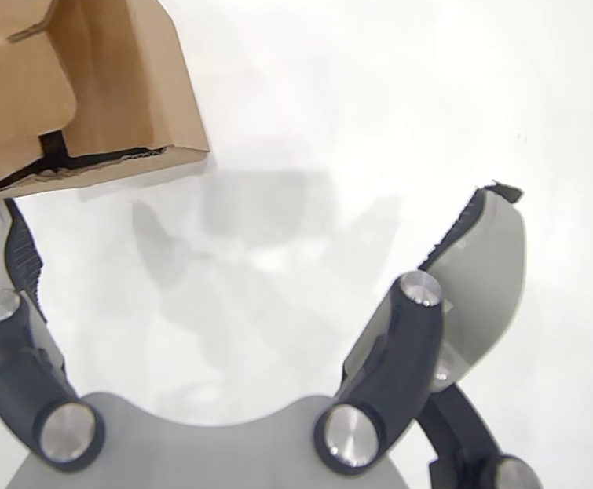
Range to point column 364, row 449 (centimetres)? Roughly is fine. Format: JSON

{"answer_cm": 6}

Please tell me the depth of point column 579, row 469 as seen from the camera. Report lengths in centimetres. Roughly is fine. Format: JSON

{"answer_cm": 25}

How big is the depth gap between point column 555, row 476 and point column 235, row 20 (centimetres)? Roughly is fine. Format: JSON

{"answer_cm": 7}

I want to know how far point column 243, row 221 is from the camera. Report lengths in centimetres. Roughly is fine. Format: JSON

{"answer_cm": 21}

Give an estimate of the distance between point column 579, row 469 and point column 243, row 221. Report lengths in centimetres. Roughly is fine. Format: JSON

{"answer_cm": 24}

